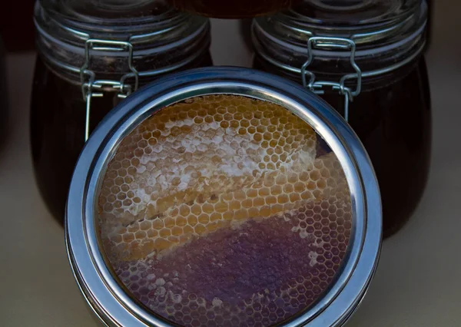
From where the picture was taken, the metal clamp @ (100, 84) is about 0.434 metres away.
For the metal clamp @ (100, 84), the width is 0.030 metres.
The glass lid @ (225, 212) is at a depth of 0.398 metres.
